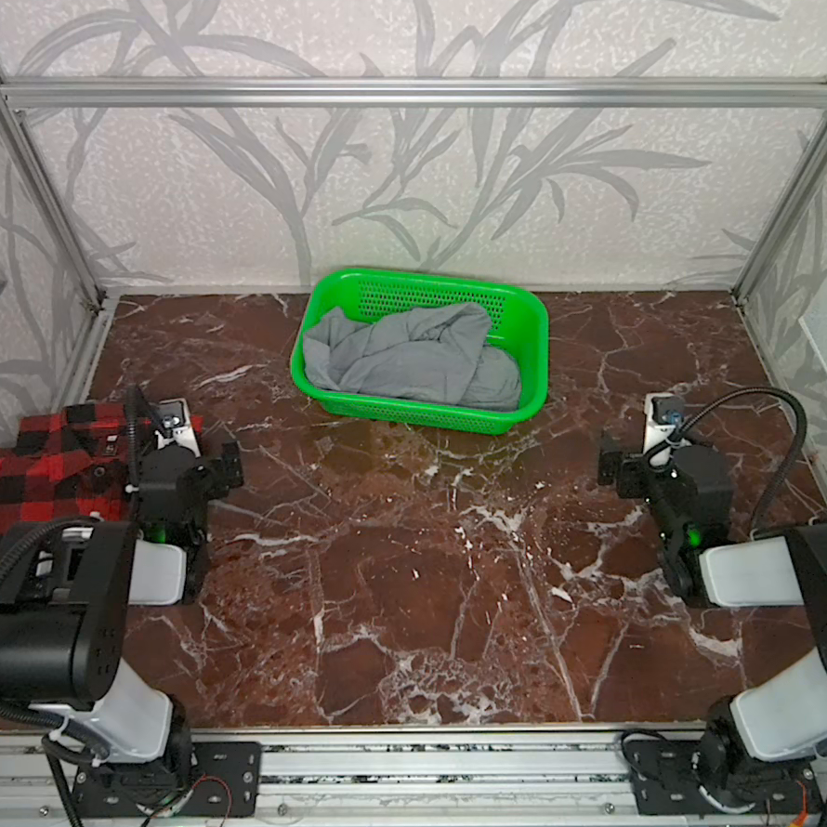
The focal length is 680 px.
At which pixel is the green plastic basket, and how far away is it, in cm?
(430, 352), 109.3 cm
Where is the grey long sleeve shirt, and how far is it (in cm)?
(439, 354), 109.2 cm
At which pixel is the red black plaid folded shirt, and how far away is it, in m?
(73, 461), 0.916 m
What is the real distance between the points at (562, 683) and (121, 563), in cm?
57.6
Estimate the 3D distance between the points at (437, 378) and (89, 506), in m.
0.520
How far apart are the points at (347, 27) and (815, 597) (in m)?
0.836
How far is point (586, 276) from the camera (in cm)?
129.1
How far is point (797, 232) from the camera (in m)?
1.147
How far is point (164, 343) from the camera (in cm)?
117.7
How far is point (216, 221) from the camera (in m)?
1.176
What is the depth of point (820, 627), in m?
0.506
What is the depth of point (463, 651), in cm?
85.2
